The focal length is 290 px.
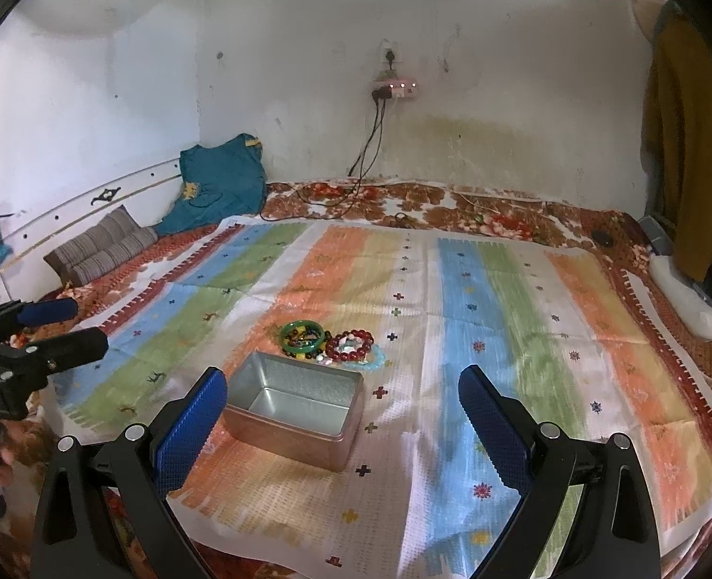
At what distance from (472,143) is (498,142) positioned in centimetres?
10.6

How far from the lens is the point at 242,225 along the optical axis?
0.932 metres

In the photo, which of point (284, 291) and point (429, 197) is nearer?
point (284, 291)

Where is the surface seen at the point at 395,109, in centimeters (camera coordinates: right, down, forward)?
(15.4, -68.7, 95.9)

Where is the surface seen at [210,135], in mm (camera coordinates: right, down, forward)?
(-728, -780, 1194)

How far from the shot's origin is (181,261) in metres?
0.719

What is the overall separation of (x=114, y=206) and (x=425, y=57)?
1309 millimetres

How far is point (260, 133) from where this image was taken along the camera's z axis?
1.147m

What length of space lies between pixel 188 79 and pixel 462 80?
126.8 centimetres

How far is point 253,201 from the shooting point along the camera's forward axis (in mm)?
1027

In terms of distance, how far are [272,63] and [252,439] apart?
1.355 meters

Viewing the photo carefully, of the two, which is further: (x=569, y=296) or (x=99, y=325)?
(x=569, y=296)

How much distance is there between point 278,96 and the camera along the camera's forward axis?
103.7 centimetres

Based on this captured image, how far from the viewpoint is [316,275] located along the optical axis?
2.082 ft

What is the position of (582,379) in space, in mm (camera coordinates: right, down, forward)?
(364, 142, 347)

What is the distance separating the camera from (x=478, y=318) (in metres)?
0.497

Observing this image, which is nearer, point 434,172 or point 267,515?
point 267,515

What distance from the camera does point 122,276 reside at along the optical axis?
638 millimetres

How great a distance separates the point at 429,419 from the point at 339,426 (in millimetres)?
110

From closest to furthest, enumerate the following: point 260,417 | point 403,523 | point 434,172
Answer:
point 403,523, point 260,417, point 434,172

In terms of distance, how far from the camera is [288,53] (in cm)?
91.6

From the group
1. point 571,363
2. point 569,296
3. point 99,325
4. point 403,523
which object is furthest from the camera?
point 569,296

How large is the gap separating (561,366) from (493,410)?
422 mm
